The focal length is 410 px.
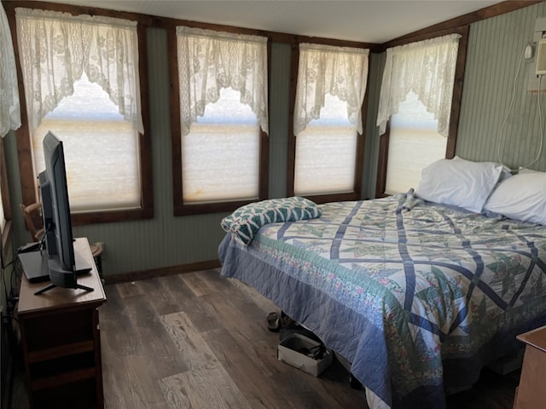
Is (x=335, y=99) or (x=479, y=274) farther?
(x=335, y=99)

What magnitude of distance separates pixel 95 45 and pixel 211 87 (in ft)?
3.17

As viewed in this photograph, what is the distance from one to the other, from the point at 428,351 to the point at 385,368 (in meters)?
0.22

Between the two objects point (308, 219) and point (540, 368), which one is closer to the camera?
point (540, 368)

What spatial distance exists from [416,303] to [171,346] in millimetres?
1599

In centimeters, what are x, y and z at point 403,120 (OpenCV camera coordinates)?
(136, -87, 420)

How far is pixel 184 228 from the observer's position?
3824 millimetres

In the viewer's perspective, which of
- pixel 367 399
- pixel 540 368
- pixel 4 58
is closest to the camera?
pixel 540 368

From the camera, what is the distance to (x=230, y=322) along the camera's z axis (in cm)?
290

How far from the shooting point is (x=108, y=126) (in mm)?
3352

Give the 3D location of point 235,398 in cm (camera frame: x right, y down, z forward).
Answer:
(-19, 100, 210)

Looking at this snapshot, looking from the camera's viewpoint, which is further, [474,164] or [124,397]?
[474,164]

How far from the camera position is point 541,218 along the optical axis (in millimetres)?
2664

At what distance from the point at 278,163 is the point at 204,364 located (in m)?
2.27

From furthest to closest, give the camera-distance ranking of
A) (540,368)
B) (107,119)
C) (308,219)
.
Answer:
(107,119), (308,219), (540,368)

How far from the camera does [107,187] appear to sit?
3.45 metres

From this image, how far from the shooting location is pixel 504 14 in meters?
3.13

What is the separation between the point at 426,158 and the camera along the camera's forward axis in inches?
157

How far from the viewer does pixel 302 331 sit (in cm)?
257

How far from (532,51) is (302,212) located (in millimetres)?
2088

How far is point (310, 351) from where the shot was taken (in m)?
2.40

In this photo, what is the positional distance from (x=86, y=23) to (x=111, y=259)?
75.3 inches

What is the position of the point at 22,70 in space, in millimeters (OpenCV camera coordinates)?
(-1828, -981, 2959)
